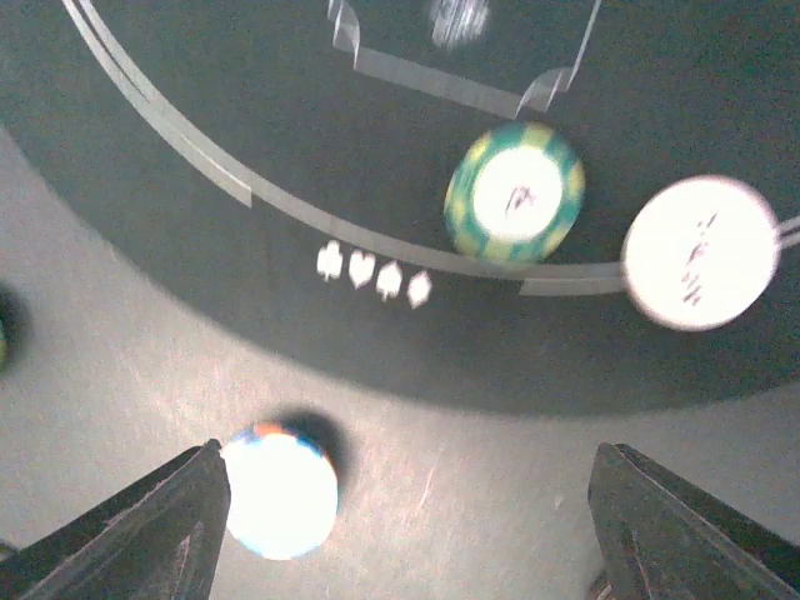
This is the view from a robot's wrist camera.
In standard pixel coordinates, does the white disc have a larger x-coordinate than the green chip at x=513, y=193?

yes

If a person looks straight into the lens, is the white disc on their right side relative to the green chip at x=513, y=193?

no

